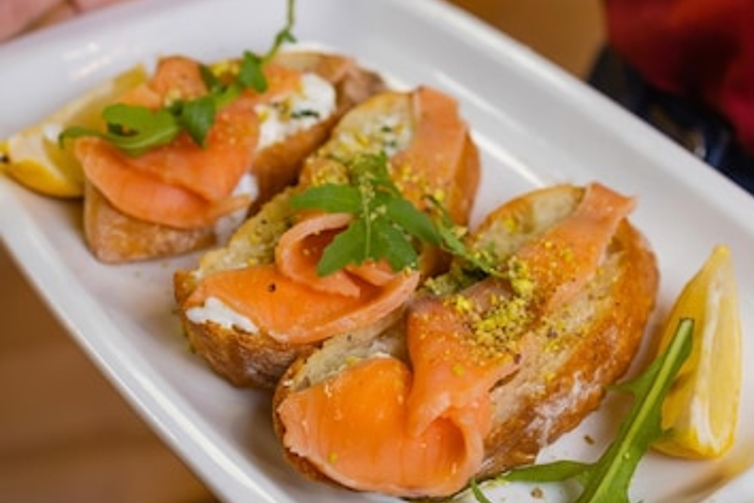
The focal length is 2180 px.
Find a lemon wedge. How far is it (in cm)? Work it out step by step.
Location: (706, 363)
Endpoints: (695, 457), (718, 246)
Apparent size = √((718 − 695)² + (457 − 246)²) = 212 px
Physical size ≈ 5.5 cm
Depth = focal length × physical size ÷ apparent size = 2180 × 5.5 ÷ 212 = 56.6 cm
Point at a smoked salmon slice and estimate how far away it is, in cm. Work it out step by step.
Location: (446, 367)
Endpoints: (322, 474), (633, 201)
Apparent size = √((633 − 322)² + (474 − 201)²) = 414 px
Physical size ≈ 10.5 cm
Depth = focal length × physical size ÷ apparent size = 2180 × 10.5 ÷ 414 = 55.3 cm
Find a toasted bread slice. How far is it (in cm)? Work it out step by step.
Location: (482, 357)
Endpoints: (303, 472), (648, 246)
Apparent size = √((648 − 303)² + (472 − 246)²) = 412 px
Physical size ≈ 10.8 cm
Depth = focal length × physical size ÷ apparent size = 2180 × 10.8 ÷ 412 = 57.1 cm
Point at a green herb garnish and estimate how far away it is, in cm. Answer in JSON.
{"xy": [588, 501], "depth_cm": 53.6}
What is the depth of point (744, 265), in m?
0.608
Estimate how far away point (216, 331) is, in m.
0.575
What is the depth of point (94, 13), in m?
0.679
